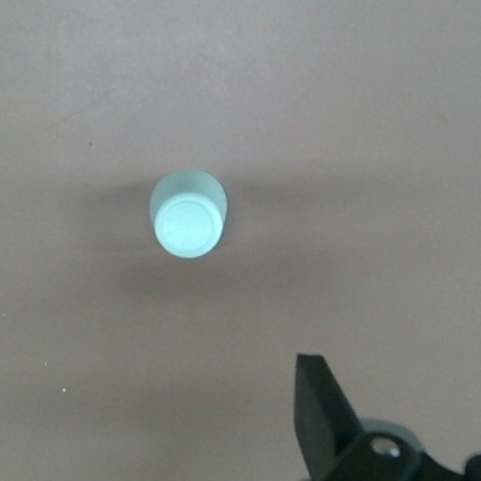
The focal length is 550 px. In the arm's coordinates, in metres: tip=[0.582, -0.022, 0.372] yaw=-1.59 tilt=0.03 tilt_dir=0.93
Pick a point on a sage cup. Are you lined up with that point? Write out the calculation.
Sage cup: pixel (188, 212)
Where the gripper would land: (168, 205)
Error right in the image ≈ 0.017 m
Error up in the image ≈ -0.007 m
Image right, in the arm's axes = (cos(yaw), sin(yaw)) = (cos(-1.59), sin(-1.59)) = (-0.019, -1.000)
Image up, in the arm's axes = (-sin(yaw), cos(yaw)) = (1.000, -0.019)
Move = error right × image right + error up × image up = 0.017 × (-0.019, -1.000) + (-0.007) × (1.000, -0.019) = (-0.007, -0.017) m
New position = tip + move = (0.582, -0.022) + (-0.007, -0.017) = (0.575, -0.039) m
Length of the move = √((-0.007)² + (-0.017)²) = 0.018 m
Lined up (within 0.02 m)? 0.018 < 0.02, so yes
